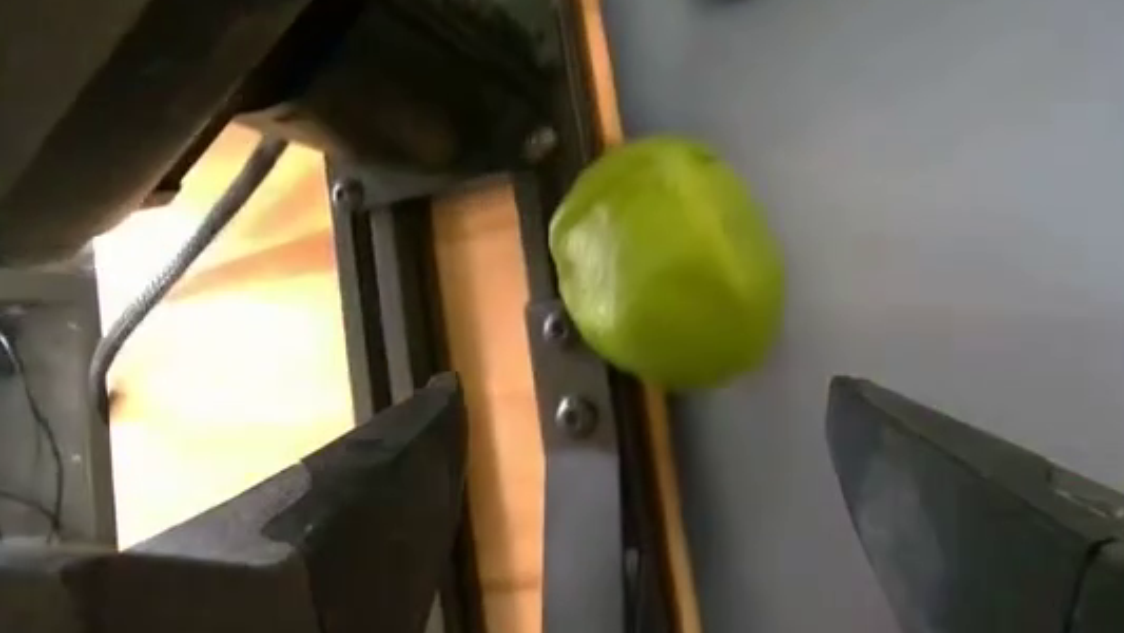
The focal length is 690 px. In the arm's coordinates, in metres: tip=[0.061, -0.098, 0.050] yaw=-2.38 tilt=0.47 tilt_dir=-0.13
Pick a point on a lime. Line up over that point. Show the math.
Lime: at (667, 262)
Going straight down, the gripper lands at: (685, 381)
Offset right in the picture ≈ -0.002 m
Offset up in the picture ≈ 0.024 m
Picture right, in the arm's axes = (cos(yaw), sin(yaw)) = (cos(-2.38), sin(-2.38)) = (-0.724, -0.690)
Picture up, in the arm's axes = (-sin(yaw), cos(yaw)) = (0.690, -0.724)
Move = offset right × picture right + offset up × picture up = -0.002 × (-0.724, -0.690) + 0.024 × (0.690, -0.724) = (0.018, -0.016) m
New position = tip + move = (0.061, -0.098) + (0.018, -0.016) = (0.079, -0.114) m
Length of the move = √(0.018² + (-0.016)²) = 0.024 m
Lined up before moving (within 0.02 m)? 0.024 ≥ 0.02, so no
